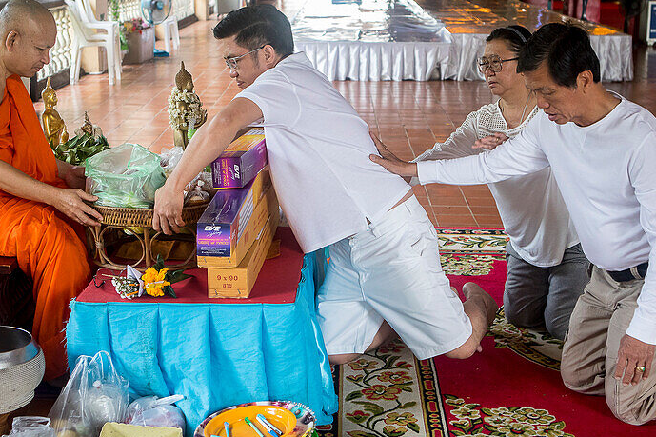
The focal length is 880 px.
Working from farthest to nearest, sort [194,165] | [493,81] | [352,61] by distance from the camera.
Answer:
[352,61] > [493,81] > [194,165]

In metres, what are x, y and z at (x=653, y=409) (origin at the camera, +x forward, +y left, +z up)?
(2.62, -0.97, -0.57)

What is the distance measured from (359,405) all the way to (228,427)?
531mm

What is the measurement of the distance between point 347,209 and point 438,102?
20.0ft

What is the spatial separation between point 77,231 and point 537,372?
1.65 meters

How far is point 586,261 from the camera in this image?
3.20 meters

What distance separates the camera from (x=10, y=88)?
3.02m

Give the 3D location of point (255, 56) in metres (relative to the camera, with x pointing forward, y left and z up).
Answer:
(2.60, 0.21, 0.48)

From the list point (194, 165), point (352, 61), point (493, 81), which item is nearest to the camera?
point (194, 165)

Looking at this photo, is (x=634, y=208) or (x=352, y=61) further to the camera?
(x=352, y=61)

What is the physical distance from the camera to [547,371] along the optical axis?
3.04 m

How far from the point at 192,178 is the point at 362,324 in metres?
0.78

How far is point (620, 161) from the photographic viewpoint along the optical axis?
2441 millimetres

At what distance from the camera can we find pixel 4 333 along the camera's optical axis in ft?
8.59

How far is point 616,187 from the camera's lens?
2.50 meters

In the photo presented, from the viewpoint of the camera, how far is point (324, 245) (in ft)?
8.78

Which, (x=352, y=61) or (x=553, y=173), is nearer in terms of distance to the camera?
(x=553, y=173)

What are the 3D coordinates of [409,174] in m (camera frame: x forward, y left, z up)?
(2.90, -0.27, 0.14)

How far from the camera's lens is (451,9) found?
13.0m

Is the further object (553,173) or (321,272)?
(321,272)

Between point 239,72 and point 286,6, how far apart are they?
1754cm

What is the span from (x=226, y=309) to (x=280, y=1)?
64.4 ft

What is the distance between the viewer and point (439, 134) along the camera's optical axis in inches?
272
